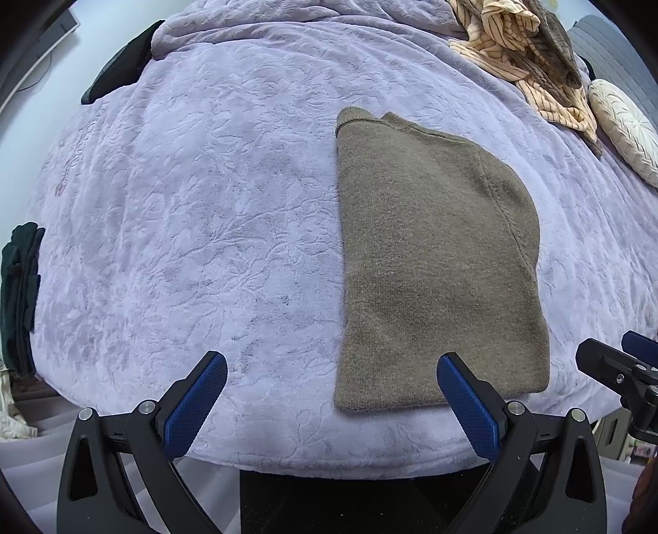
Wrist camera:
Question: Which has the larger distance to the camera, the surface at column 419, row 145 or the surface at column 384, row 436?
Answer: The surface at column 419, row 145.

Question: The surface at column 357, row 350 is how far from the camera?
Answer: 178 millimeters.

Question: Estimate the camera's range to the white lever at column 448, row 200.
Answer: I don't see the white lever anywhere in the frame.

